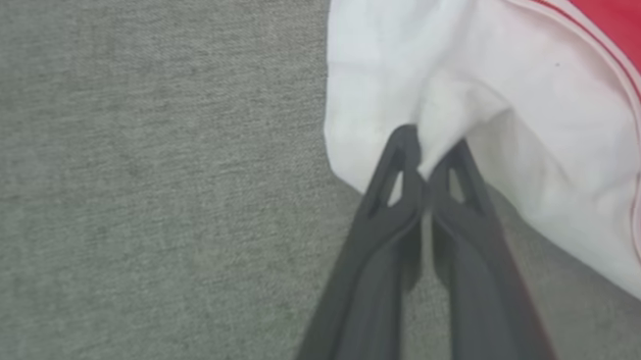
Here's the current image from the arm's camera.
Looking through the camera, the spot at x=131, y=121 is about 6.6 in away.
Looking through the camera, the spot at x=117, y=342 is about 6.1 in away.
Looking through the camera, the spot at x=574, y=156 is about 5.6 in away.
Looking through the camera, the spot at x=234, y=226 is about 6.3 in away.
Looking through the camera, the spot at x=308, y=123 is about 6.4 in away.
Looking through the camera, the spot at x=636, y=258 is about 5.5 in away.
